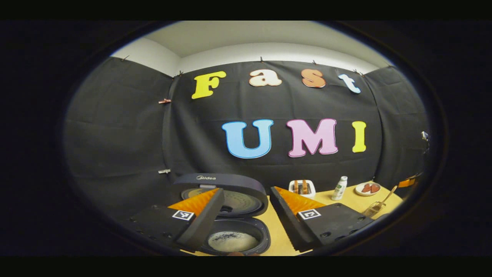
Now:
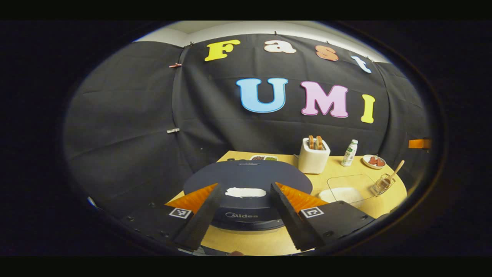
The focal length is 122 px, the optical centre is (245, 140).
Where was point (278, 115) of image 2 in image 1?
[265, 160]
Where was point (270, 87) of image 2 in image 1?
[255, 130]
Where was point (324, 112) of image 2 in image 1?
[312, 151]
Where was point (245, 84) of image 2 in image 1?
[231, 128]
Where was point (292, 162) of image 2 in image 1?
hidden
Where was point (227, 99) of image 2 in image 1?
[214, 144]
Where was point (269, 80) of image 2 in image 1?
[254, 122]
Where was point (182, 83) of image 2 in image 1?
[171, 124]
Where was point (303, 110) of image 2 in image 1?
[290, 153]
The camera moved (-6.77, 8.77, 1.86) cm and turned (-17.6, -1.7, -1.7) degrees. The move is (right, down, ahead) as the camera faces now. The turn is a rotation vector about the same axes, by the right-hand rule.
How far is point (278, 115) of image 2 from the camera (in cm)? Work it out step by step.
Match in image 1: (265, 160)
Lens distortion: small
With the camera's turn undone = (265, 160) rotated by (17.6, 1.7, 1.7) degrees = (269, 123)
Shift in x = 269 - 278 = -9 px, too small to triangulate
Depth ~ 78.6 cm
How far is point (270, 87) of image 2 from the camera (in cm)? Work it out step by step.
Match in image 1: (255, 130)
Lens distortion: too large to triangulate
Depth ~ 72.0 cm
